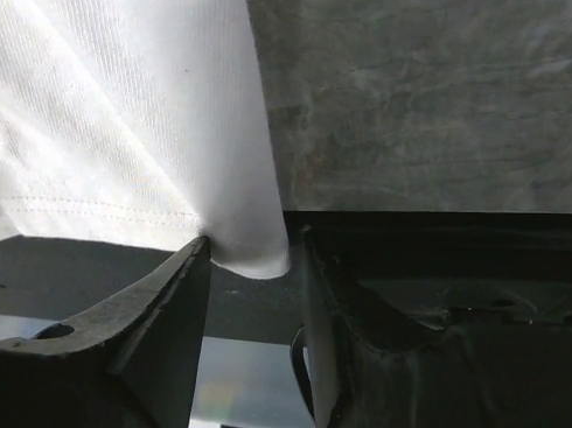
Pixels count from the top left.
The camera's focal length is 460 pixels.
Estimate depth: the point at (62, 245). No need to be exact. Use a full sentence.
The distance from the camera to the point at (62, 245) is 183 mm.
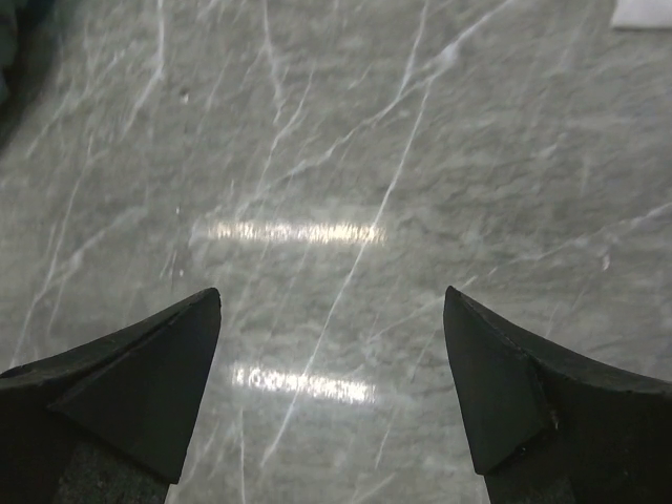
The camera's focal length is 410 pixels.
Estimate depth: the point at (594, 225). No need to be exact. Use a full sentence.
The distance from the camera to the point at (594, 225) is 274 mm.
